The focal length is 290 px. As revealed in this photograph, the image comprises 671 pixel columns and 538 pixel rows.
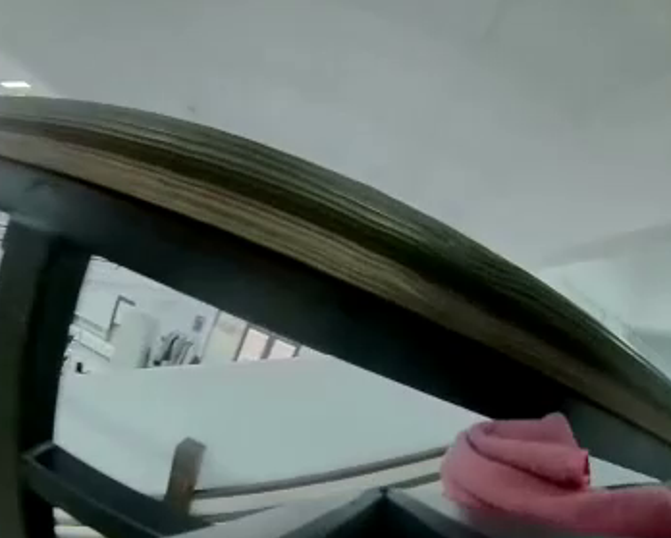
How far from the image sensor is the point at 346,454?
1.317 metres

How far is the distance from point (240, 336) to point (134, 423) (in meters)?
5.660

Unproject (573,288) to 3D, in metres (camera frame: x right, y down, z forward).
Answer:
(2.425, 0.062, 2.440)

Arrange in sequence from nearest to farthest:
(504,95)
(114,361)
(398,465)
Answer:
(398,465) → (504,95) → (114,361)

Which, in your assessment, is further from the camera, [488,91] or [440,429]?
[488,91]

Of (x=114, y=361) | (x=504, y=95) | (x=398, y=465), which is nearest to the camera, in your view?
(x=398, y=465)

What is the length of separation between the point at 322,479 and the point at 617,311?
133.21 inches

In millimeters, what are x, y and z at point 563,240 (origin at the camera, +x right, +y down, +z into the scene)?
(1608, -301, 1765)

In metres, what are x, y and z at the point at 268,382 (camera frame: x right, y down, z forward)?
(-0.357, 0.568, 1.415)

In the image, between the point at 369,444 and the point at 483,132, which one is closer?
the point at 369,444

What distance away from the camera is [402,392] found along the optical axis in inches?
54.55

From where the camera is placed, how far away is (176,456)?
4.082 feet

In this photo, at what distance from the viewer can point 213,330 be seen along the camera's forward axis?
6.912m

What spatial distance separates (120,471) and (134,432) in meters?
0.308

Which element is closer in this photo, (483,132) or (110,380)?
(110,380)

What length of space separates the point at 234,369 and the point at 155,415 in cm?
56.4

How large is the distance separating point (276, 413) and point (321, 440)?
0.275 meters

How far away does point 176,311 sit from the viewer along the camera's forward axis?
22.445 ft

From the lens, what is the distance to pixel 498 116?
250.3cm

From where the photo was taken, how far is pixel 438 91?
2.675 m

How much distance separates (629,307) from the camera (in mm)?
2254

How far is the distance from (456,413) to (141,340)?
720.4 centimetres

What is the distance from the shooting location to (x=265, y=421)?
137.1cm
